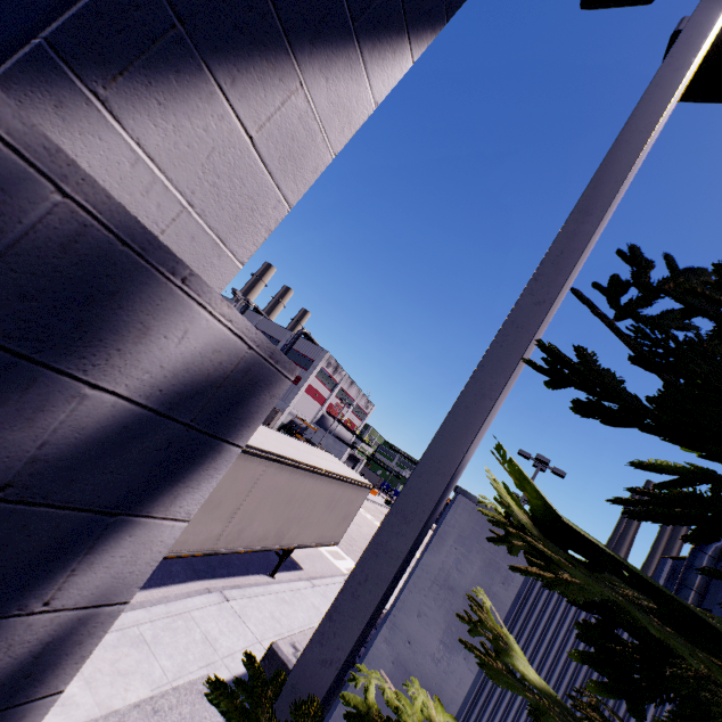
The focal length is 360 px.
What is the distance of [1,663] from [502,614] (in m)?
3.97

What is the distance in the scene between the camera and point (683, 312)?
3.41 feet

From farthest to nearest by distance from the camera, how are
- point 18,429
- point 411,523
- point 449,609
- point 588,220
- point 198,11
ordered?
point 449,609 > point 588,220 > point 411,523 > point 198,11 > point 18,429

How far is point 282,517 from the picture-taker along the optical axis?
10.9m

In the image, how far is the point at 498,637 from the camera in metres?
2.34

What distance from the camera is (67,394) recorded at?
566mm

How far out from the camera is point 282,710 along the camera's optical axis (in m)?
1.53

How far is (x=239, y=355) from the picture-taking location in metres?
0.80

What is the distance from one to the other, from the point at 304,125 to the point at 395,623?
4380mm

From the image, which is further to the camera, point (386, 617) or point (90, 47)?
point (386, 617)

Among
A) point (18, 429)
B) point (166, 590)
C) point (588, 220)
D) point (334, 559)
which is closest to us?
point (18, 429)

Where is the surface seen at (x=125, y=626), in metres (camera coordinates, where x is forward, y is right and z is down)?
(6.64, -4.29, 4.86)

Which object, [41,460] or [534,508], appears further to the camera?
[534,508]

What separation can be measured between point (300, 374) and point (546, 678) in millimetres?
53533

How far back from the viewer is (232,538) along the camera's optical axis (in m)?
9.32

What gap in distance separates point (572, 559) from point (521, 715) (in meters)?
2.90

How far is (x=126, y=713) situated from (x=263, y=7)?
794cm

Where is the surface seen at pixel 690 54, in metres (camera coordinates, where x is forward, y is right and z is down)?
(2.43, 2.19, -2.04)

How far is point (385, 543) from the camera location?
169 centimetres

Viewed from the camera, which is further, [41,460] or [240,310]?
[240,310]

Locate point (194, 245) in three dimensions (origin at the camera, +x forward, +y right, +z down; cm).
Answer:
(83, -38, -26)

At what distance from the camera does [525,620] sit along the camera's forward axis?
11.8 ft

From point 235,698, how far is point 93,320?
4.33ft
